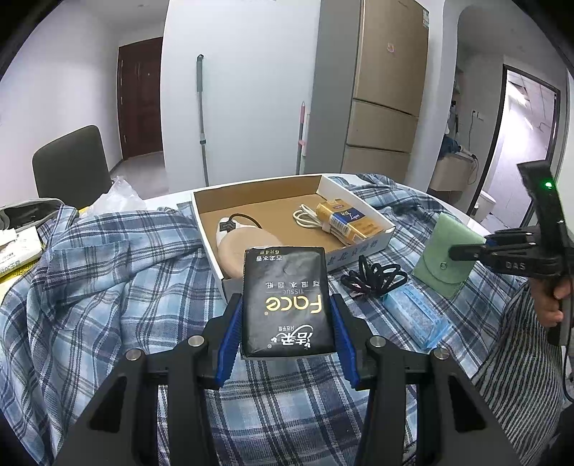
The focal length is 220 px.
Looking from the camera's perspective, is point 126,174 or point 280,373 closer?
point 280,373

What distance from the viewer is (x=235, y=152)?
127.4 cm

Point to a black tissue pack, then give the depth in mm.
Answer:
[285, 301], 109 mm

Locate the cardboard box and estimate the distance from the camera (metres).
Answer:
[287, 212], 0.351 metres

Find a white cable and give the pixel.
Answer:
(309, 219)

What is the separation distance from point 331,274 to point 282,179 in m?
0.190

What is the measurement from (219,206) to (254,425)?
11.63 inches

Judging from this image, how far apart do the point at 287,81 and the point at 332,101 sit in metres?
0.338

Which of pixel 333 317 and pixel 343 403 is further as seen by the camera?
pixel 343 403

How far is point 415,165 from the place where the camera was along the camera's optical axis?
135.9 cm

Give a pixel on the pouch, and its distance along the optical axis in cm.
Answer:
(445, 256), 21.8 cm

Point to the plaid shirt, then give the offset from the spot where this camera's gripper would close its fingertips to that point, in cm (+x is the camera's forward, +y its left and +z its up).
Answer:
(108,280), offset (4.9, 19.4, -0.6)

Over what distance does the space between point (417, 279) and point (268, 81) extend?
4.370 feet

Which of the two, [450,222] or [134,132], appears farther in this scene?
[134,132]

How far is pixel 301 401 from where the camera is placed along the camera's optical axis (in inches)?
5.34

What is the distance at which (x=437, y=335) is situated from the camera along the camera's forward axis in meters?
0.160

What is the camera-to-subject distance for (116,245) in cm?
19.9

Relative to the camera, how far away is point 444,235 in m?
0.214

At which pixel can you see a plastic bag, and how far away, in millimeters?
[115,201], 256 millimeters

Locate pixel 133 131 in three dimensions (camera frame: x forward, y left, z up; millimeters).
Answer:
(2691, 2571, 1865)

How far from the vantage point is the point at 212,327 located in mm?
86

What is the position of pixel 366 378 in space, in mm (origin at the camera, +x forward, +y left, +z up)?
(62, -28, -47)

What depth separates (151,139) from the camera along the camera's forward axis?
291.6cm
